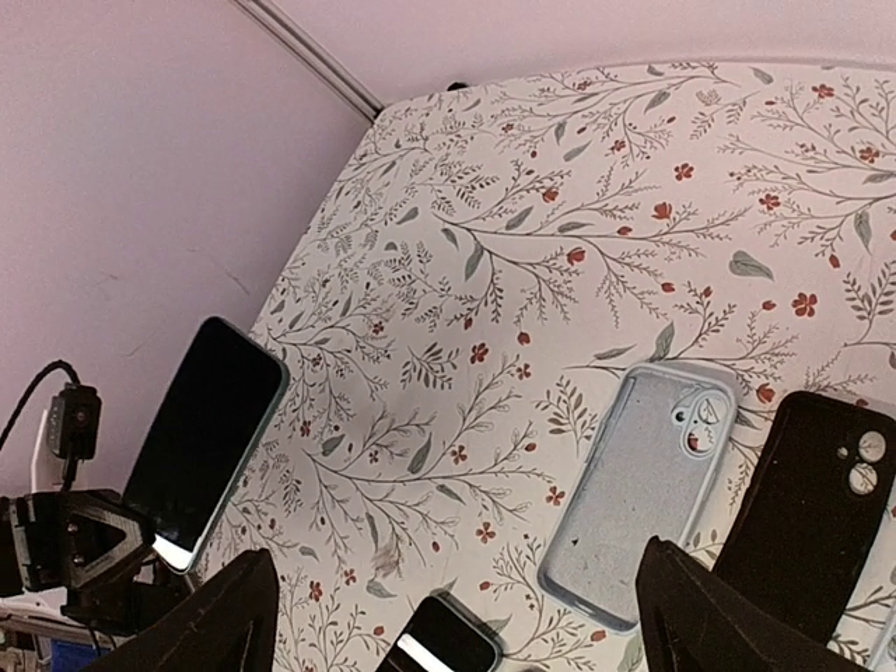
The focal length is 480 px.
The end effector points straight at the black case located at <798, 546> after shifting 17.5 cm to the right and 8.6 cm down.
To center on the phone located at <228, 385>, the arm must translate left.
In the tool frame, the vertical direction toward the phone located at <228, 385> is down.
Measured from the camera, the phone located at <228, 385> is 24.7 cm away.
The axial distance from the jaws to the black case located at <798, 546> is 5.4 cm.
